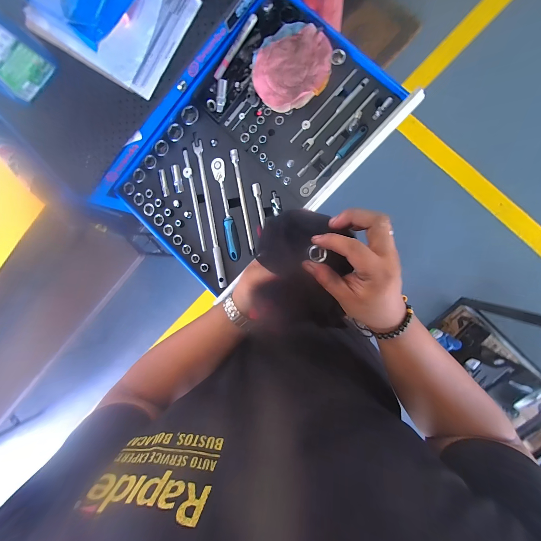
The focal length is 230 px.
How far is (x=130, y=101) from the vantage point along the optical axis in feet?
1.559

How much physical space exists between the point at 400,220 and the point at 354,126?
3.892 ft

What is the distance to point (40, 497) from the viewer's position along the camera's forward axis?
0.206 m

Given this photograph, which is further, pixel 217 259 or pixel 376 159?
pixel 376 159

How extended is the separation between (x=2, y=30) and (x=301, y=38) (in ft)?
1.825

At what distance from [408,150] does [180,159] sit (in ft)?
4.336

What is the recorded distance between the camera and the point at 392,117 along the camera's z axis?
44.7cm

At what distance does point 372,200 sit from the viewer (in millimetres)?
1545

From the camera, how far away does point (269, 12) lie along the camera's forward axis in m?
0.487

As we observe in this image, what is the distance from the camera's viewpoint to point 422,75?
4.039 feet

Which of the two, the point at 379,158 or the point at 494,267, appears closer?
the point at 494,267

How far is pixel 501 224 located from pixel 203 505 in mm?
1616

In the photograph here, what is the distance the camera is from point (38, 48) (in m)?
0.458

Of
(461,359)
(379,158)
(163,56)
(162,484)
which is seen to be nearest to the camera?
(162,484)

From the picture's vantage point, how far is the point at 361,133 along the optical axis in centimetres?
48.3

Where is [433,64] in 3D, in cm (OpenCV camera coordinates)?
(86.0, -108.8, 120.6)

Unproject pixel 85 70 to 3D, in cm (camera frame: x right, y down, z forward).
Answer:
(-39.1, -42.3, 48.3)

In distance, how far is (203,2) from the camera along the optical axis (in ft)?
1.462

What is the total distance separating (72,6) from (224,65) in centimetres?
26.5

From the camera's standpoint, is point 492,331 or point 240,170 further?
point 492,331

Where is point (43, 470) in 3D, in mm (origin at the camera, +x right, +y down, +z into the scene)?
(-219, 193, 220)

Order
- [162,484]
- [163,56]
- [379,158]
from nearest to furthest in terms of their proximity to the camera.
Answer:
[162,484]
[163,56]
[379,158]

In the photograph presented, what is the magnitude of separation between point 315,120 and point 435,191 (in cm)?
114.4
